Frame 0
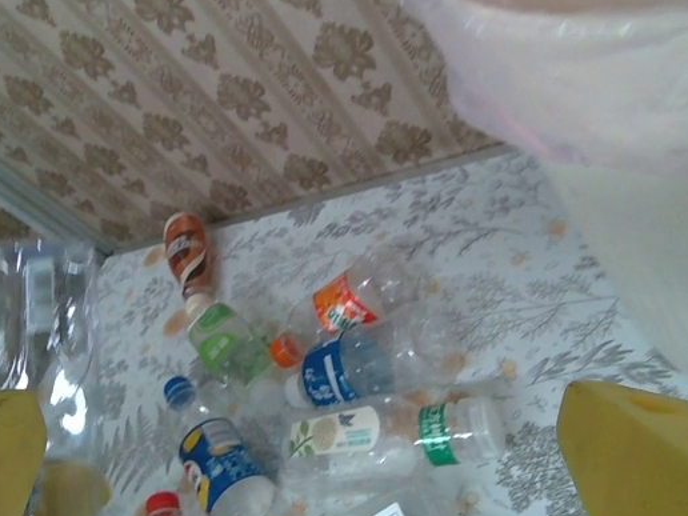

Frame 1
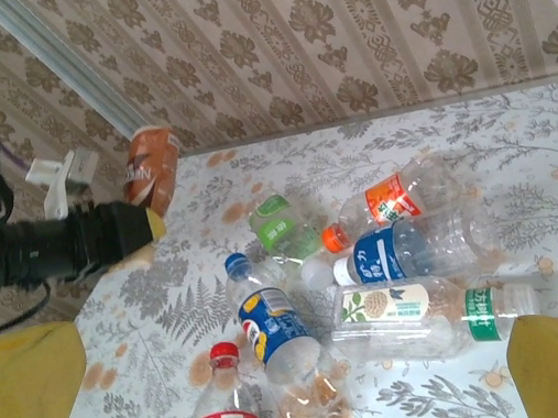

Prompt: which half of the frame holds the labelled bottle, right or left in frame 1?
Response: Right.

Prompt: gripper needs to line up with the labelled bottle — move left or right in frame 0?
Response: Left.

